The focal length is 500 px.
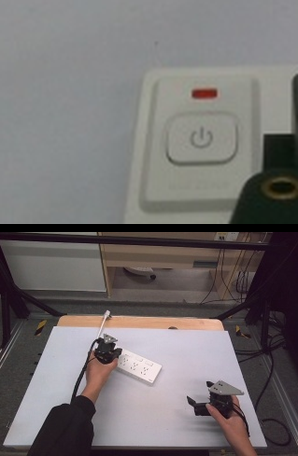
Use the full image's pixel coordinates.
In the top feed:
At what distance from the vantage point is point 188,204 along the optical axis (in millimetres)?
124

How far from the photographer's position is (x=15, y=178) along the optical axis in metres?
0.17

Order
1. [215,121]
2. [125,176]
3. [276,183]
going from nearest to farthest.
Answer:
[276,183]
[215,121]
[125,176]

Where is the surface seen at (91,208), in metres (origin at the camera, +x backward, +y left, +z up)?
(-0.158, 0.016, -0.028)

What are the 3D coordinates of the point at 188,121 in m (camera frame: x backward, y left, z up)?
(-0.133, -0.010, -0.002)

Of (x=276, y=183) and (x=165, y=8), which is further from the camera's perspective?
(x=165, y=8)

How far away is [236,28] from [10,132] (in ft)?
0.27

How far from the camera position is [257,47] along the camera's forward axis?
0.17 metres

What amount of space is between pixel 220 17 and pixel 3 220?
0.313 feet

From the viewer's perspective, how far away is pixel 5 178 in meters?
0.17

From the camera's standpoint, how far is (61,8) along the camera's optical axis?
20.0 cm

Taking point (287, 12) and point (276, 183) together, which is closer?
point (276, 183)

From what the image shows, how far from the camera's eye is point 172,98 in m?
0.14

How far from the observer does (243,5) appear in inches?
7.25

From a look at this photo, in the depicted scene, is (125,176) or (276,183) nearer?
(276,183)

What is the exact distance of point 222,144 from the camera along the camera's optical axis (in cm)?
12.7

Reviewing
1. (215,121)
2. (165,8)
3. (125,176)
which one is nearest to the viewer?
(215,121)

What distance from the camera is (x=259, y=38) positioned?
176mm

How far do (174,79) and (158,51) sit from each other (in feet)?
0.14

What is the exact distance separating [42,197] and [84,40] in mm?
58

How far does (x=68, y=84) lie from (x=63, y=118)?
0.01m

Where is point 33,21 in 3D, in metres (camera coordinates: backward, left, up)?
(-0.199, 0.041, 0.033)

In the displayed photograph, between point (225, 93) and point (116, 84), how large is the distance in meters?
0.05
